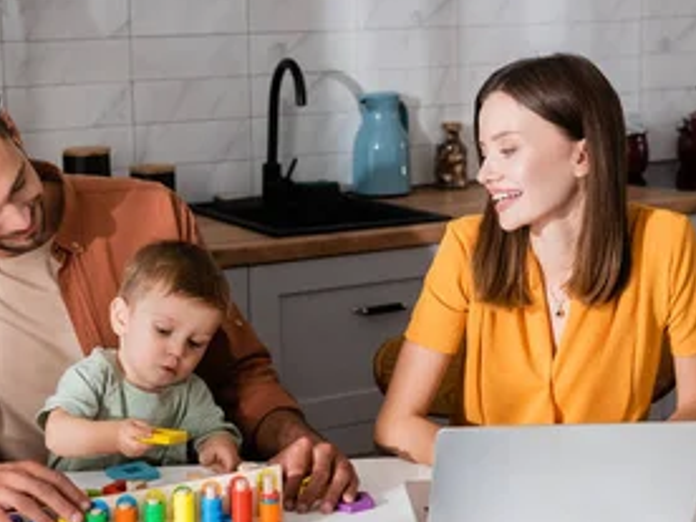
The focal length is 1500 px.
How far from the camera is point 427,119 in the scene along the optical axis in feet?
12.9

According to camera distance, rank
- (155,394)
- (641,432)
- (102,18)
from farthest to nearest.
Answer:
1. (102,18)
2. (155,394)
3. (641,432)

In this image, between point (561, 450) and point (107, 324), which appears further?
point (107, 324)

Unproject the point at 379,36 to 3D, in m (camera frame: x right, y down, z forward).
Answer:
(0.08, -0.57, 3.81)

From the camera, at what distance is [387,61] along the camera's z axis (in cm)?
384

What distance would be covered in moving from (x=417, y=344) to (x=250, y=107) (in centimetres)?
169

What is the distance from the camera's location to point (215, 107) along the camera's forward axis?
3.64 meters

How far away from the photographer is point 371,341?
128 inches

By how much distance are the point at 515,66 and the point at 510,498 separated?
704 millimetres

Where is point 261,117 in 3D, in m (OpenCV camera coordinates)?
(-0.22, -0.36, 3.70)

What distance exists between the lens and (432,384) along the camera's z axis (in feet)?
6.88

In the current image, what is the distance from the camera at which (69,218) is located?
6.93ft

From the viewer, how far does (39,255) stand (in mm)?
2108

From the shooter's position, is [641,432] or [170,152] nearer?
[641,432]

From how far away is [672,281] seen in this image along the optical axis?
2.09m

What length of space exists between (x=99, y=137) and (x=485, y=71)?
1.09 metres

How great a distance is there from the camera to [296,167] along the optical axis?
376cm

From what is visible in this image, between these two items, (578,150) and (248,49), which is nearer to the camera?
(578,150)

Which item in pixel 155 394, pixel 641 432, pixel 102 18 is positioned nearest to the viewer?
pixel 641 432

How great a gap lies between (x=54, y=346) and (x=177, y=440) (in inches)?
17.9

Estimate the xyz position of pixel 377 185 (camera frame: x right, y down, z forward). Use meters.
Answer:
(0.07, -0.19, 3.70)

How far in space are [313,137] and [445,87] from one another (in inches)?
15.7

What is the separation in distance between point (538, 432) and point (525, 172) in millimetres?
556
